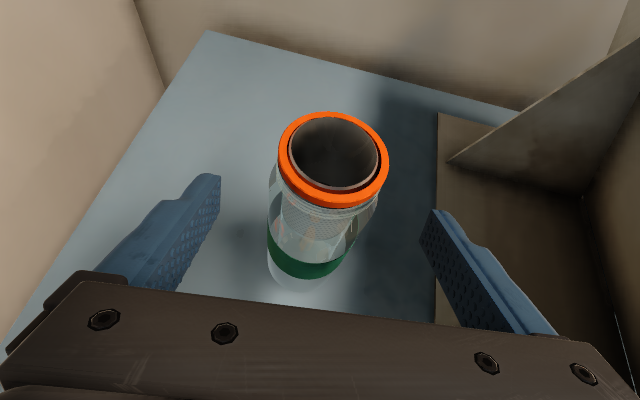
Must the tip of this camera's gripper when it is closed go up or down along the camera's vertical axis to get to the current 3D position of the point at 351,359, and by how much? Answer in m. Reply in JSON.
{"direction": "down", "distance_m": 0.024}

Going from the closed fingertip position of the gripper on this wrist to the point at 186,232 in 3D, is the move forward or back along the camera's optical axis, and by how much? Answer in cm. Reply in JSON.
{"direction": "back", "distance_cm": 4.6}

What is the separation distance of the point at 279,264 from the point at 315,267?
0.113 feet

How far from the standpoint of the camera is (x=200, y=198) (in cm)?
12.2

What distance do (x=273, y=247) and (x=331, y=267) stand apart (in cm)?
4.4

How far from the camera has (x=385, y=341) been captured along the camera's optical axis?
6.1cm

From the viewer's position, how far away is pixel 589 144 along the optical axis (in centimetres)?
31.4

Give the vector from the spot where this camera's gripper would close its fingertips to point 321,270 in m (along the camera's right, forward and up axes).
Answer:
(-0.002, 0.068, -0.045)

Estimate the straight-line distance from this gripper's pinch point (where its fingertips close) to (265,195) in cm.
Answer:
18.2

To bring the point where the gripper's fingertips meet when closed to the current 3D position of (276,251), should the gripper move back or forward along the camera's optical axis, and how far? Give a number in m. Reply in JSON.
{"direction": "forward", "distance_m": 0.063}

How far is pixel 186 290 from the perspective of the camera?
0.879ft

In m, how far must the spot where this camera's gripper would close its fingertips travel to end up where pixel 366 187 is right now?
0.023

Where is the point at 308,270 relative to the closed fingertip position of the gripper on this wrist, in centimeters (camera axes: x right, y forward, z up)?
(-1.1, 6.4, -4.4)

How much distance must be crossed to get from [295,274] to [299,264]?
0.025m

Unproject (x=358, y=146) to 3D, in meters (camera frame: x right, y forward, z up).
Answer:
(0.021, 0.168, 0.029)

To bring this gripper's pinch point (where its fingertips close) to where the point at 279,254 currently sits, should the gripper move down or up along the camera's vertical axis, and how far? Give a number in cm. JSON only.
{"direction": "down", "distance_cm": 3.3}

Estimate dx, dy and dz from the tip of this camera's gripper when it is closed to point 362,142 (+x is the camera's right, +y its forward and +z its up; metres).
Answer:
(0.020, 0.010, 0.035)

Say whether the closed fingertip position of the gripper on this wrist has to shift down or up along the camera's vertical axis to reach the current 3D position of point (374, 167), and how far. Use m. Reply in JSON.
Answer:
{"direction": "up", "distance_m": 0.020}

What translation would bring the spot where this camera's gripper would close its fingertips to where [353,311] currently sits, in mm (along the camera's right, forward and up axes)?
(28, 128, -96)

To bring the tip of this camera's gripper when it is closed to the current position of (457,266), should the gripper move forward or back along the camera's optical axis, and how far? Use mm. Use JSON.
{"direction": "back", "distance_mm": 32}
